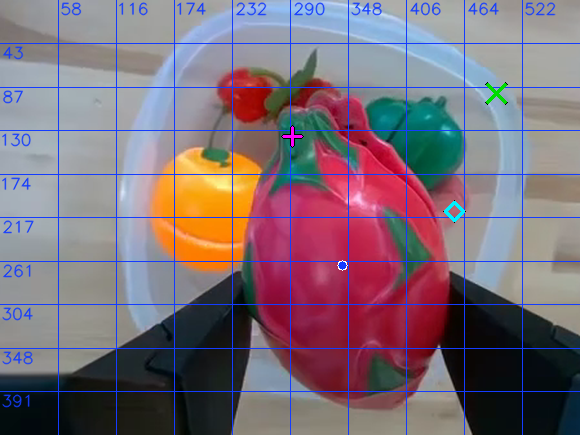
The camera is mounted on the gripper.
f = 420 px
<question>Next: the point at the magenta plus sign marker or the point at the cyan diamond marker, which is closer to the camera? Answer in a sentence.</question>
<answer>Comparing the point at the magenta plus sign marker with the point at the cyan diamond marker, the nearer to the camera is the point at the magenta plus sign marker.</answer>
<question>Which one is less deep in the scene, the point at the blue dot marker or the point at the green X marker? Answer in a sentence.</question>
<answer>Checking the point at the blue dot marker against the point at the green X marker, the one with less depth is the point at the blue dot marker.</answer>
